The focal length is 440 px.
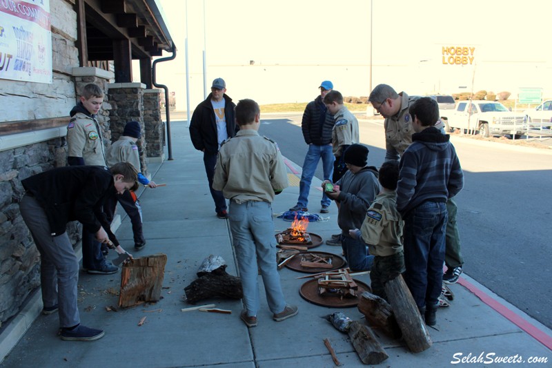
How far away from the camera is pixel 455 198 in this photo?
8.71 meters

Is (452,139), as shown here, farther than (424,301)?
Yes

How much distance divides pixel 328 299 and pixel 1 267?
2.80 m

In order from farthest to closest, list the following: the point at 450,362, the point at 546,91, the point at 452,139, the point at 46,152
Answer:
the point at 546,91 → the point at 452,139 → the point at 46,152 → the point at 450,362

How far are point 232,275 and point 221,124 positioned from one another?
2919mm

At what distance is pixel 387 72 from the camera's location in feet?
215

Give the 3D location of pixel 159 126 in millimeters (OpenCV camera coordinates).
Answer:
(-3433, -1711, 13117)

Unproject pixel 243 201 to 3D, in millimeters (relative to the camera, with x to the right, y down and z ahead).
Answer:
(-272, 149, 3682)

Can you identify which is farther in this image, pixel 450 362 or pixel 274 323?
pixel 274 323

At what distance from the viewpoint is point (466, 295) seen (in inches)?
173

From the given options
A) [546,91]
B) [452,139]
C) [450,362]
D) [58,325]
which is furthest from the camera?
[546,91]

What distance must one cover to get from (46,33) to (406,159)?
12.5 feet

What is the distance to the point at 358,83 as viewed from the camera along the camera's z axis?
216 feet

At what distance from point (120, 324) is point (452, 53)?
3457 cm

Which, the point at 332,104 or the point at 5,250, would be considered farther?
the point at 332,104

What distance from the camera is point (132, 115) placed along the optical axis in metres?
9.92

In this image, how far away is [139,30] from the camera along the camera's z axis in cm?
1030

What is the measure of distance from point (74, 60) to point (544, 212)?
7.81 m

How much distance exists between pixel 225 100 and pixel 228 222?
1.93 metres

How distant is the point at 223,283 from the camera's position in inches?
167

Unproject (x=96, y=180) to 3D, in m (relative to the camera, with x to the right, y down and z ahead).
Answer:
(-1.38, -0.03, 3.40)

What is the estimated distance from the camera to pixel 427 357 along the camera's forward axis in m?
3.30

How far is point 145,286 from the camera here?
425cm
